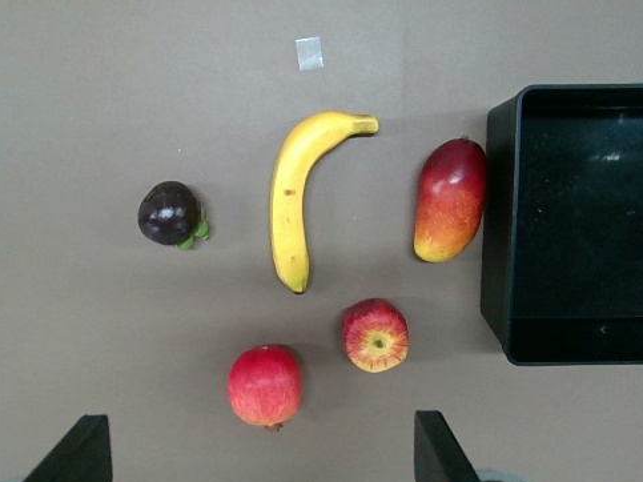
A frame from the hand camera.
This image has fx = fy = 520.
point <390, 282> z distance from camera: 54.8cm
depth at point <605, 39>: 50.8cm
true distance point <27, 398> to point <547, 181>: 60.8cm
lens-to-point <547, 181> distance: 53.1cm
camera-to-point <119, 433> distance: 57.4cm
estimated depth of point <354, 466>: 58.5cm
